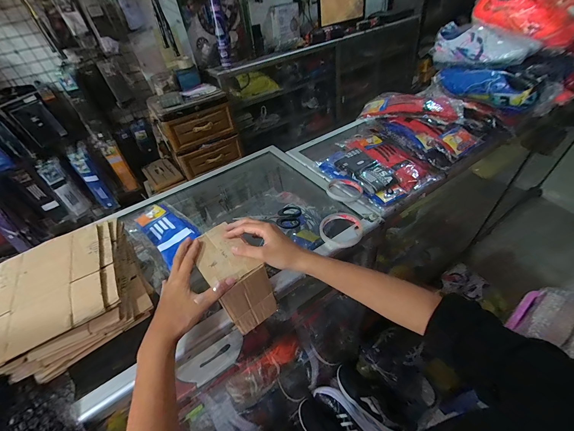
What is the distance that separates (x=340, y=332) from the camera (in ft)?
3.37

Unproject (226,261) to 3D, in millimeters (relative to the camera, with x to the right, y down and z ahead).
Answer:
(-94, 71, 402)

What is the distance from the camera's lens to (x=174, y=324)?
0.33 m

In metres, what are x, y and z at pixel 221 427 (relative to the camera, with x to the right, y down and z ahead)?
(-0.228, 0.738, 0.902)

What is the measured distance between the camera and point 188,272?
391 mm

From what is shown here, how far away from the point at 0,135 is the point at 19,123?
0.11 metres

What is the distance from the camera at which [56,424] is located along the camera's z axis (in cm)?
33.3

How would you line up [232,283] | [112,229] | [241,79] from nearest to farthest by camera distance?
[232,283] → [112,229] → [241,79]

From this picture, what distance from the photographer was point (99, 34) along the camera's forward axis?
1.36m

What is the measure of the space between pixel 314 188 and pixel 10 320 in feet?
1.94

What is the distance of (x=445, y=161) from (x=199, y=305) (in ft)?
2.06

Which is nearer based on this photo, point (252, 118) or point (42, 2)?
point (42, 2)

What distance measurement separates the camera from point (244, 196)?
7.156 feet

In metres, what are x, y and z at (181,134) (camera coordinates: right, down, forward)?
(-0.621, -0.477, 1.528)

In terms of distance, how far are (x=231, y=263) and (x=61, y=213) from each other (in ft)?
6.37

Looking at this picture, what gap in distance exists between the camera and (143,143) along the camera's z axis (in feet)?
5.81

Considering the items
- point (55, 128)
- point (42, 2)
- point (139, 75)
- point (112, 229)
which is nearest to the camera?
point (112, 229)

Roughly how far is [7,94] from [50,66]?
0.27 m

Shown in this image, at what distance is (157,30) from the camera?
151.9 centimetres

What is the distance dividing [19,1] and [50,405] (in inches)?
72.44

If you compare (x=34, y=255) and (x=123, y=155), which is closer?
(x=34, y=255)

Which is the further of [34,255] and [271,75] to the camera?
[271,75]

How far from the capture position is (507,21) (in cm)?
78.6
